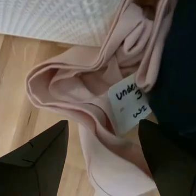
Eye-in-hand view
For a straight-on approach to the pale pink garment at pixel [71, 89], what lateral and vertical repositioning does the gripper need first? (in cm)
2 centimeters to the left, then 2 centimeters up
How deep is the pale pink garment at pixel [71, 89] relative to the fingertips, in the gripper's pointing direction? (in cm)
3 centimeters
